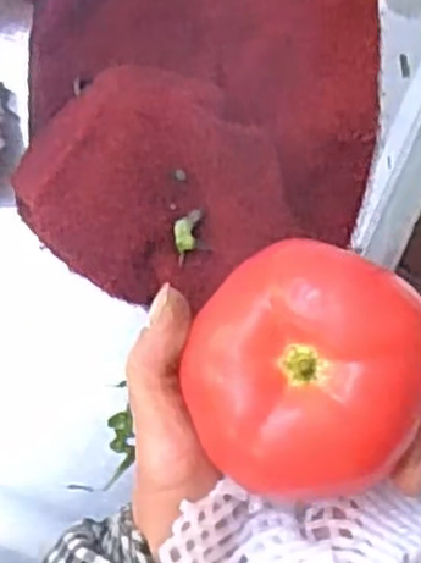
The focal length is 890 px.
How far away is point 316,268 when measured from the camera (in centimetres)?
26.8

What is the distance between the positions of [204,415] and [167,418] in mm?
16

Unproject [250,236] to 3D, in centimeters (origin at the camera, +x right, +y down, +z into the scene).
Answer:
(1.8, -2.0, 41.7)

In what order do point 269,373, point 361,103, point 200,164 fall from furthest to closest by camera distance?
point 361,103
point 200,164
point 269,373

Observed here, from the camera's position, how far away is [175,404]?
0.28 metres

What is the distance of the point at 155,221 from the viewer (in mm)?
423

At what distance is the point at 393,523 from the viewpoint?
0.932 ft

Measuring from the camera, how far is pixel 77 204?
0.42 m

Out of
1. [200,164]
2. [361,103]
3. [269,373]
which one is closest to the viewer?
[269,373]

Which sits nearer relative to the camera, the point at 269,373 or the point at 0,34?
the point at 269,373

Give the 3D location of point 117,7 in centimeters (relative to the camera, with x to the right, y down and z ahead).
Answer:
(-4.8, -13.8, 47.4)

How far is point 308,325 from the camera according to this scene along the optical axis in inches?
10.38

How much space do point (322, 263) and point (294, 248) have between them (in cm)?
1.1

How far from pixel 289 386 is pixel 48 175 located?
217 millimetres

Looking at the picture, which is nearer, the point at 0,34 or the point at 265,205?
the point at 265,205

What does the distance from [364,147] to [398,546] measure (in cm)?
23.8

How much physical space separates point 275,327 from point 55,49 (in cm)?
27.0

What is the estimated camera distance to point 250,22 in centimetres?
45.6

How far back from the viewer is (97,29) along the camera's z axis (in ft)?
1.56

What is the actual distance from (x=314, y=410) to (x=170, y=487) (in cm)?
5.5

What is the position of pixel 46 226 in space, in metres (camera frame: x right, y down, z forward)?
(-0.079, -0.026, 0.432)

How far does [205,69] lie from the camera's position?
46.6cm
